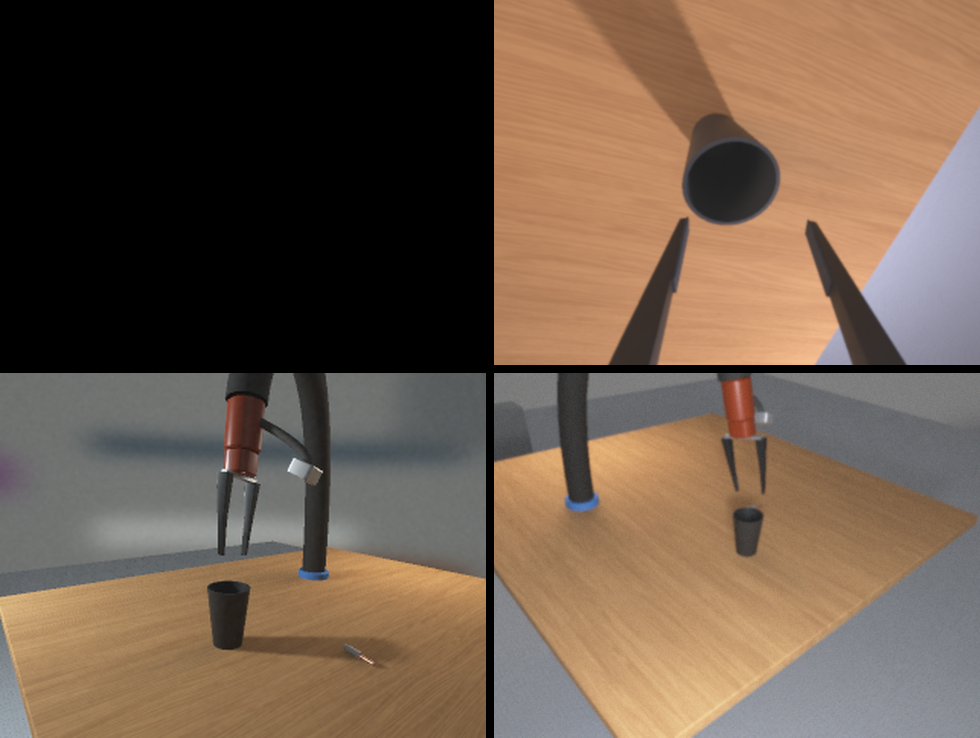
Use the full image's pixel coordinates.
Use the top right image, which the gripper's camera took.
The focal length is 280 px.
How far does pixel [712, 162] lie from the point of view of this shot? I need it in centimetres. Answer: 28.7 centimetres
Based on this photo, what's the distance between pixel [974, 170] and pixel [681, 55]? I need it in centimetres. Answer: 197.3 centimetres
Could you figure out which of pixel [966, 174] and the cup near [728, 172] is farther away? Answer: pixel [966, 174]
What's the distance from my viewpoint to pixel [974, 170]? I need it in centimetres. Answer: 164.3 centimetres
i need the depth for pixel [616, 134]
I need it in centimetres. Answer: 26.9 centimetres
